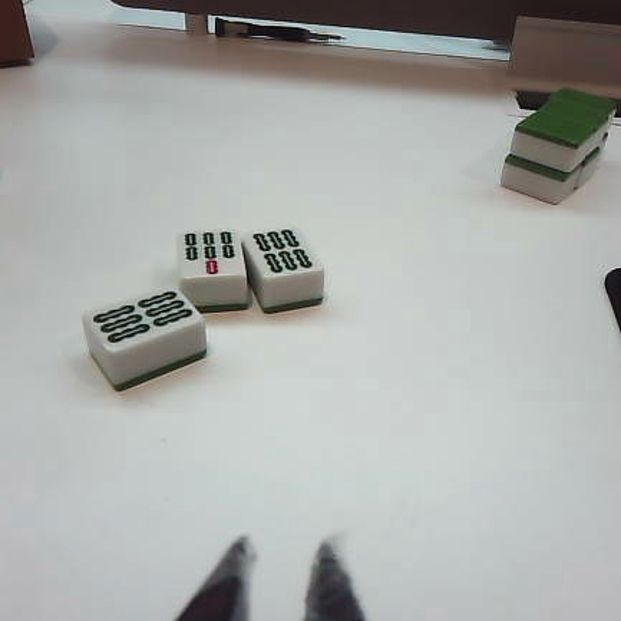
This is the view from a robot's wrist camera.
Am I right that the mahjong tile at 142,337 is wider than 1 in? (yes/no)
Yes
